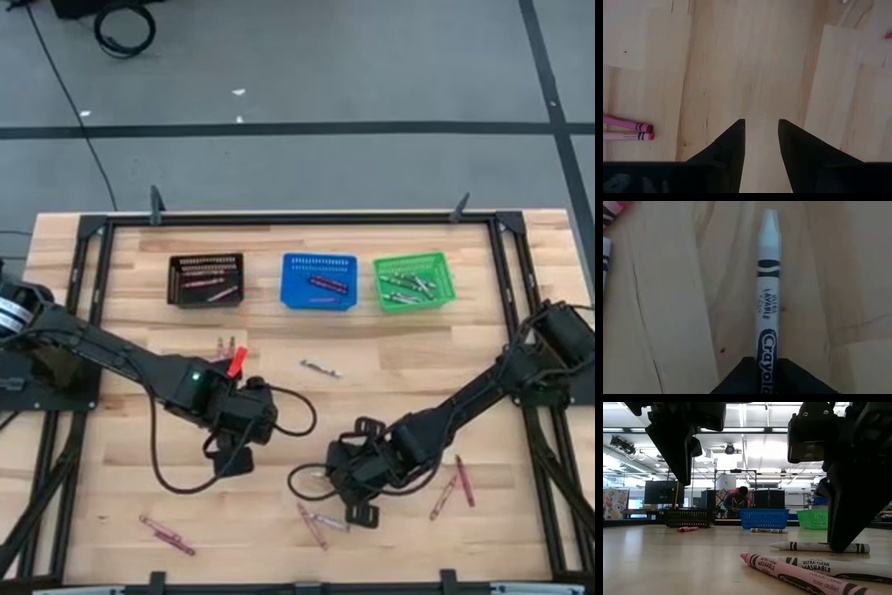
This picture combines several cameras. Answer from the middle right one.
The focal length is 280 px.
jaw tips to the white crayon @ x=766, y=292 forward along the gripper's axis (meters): 0.009
